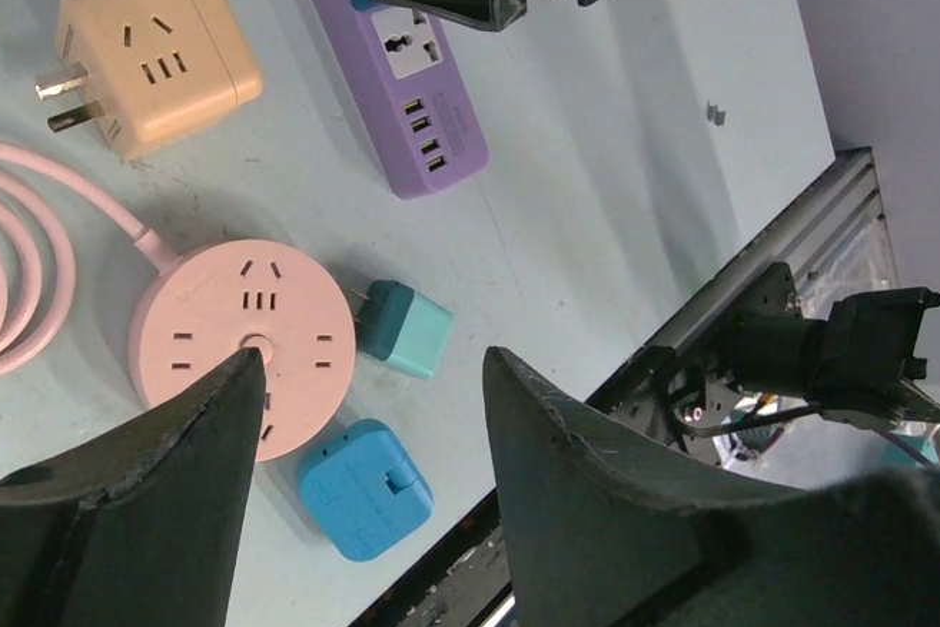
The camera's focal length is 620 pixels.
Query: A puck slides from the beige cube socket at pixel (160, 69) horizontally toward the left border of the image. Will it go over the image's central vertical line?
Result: no
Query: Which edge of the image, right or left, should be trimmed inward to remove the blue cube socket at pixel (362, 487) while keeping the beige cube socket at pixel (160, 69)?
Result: right
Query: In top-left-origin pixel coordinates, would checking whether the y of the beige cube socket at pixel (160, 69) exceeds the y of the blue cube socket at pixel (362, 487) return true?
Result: no
